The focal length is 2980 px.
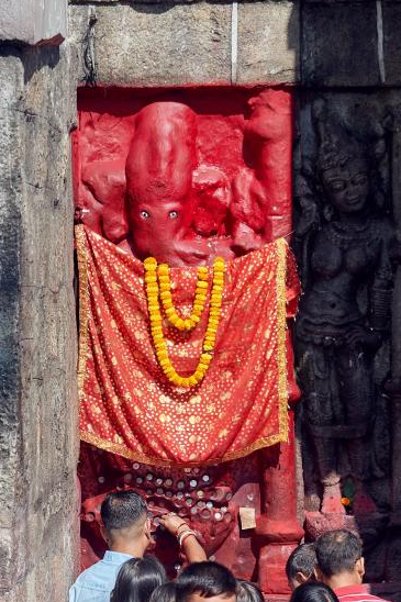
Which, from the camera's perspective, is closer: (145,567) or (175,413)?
(145,567)

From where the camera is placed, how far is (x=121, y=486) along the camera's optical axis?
1284cm

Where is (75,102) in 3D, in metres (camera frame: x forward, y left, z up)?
(11.80, 0.50, 0.78)

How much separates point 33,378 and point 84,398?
9.52 feet

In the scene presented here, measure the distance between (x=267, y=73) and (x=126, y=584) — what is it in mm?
3832

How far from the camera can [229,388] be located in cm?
1276

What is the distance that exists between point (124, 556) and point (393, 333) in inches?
110

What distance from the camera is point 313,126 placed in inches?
510

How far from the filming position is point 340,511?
1291cm

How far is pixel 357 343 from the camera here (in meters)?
12.9

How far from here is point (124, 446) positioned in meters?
12.6

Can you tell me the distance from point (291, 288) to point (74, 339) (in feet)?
4.46

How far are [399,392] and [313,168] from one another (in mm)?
1041

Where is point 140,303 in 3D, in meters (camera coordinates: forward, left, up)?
(12.62, 0.26, -0.01)

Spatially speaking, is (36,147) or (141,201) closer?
(36,147)

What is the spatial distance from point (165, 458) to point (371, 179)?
153cm

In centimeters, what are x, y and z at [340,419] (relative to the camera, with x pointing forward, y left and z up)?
(1295, -61, -51)

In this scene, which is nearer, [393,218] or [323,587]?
[323,587]

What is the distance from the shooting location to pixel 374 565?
12.9 metres

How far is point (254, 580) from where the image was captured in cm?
1296

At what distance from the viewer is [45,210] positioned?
10.1m
